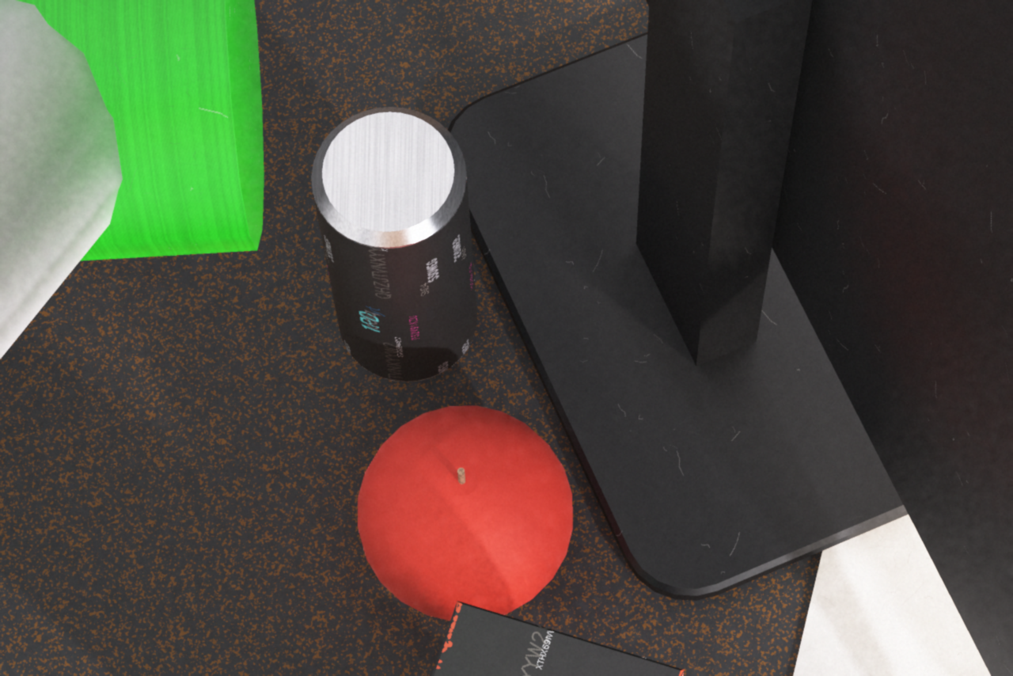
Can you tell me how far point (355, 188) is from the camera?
0.971 metres

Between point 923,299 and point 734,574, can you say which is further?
point 734,574

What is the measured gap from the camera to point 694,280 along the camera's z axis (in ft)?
3.337

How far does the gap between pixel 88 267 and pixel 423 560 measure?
203 mm

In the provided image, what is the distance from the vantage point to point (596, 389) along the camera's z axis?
1072mm

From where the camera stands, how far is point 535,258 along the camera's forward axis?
3.583 ft

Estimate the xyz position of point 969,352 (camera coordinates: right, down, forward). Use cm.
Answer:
(13.3, 0.4, 82.4)

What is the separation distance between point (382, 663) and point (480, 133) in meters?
0.213

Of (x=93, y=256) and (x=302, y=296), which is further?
(x=302, y=296)

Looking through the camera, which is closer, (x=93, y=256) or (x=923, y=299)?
(x=93, y=256)

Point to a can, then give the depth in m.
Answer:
(397, 241), 0.966 m

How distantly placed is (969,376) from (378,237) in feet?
0.743

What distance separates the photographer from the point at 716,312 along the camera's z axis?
1.031 meters

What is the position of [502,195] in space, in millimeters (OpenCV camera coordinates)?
(-2, -55, 1102)

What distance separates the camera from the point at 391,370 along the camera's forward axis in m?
1.073

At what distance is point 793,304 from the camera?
1.083m

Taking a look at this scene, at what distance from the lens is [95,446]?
3.544 feet

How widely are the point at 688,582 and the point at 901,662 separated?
83 millimetres
